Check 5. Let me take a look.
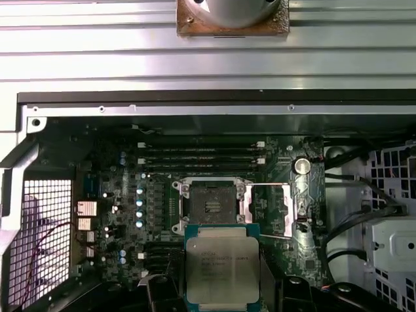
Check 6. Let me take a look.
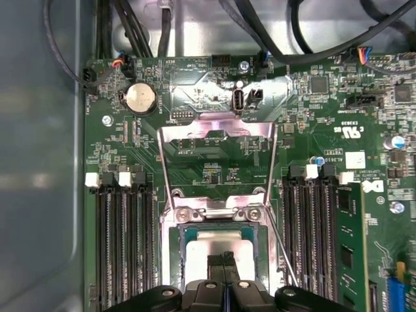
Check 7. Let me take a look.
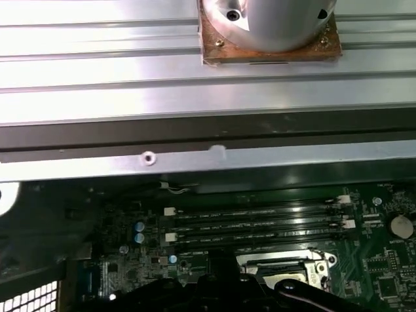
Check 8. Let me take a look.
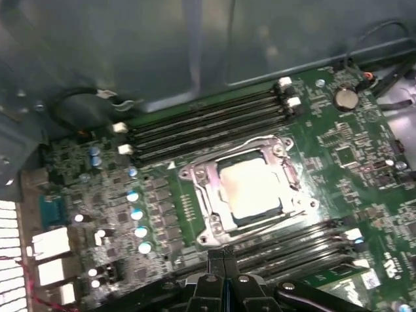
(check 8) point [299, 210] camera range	209 millimetres.
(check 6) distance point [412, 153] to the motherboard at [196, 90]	154 millimetres.
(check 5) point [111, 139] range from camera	339 millimetres.
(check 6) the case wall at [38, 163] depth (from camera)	133 millimetres.
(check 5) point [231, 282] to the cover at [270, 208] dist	191 millimetres.
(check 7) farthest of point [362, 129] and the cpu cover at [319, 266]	The cpu cover at [319, 266].
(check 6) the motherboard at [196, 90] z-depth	180 millimetres.
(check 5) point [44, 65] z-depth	361 millimetres.
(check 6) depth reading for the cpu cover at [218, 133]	178 millimetres.
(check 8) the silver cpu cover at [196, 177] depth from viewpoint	215 millimetres.
